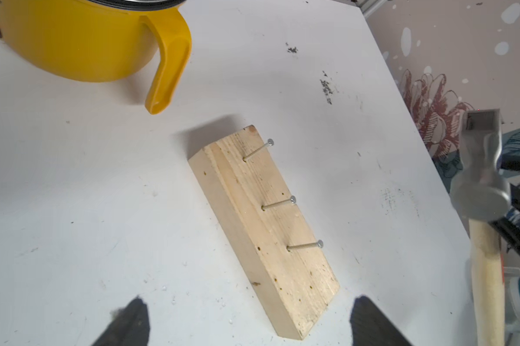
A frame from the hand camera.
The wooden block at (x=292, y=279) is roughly 85 millimetres across.
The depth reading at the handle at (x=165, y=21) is 227 millimetres.
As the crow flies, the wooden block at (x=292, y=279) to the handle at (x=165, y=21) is 255 millimetres.
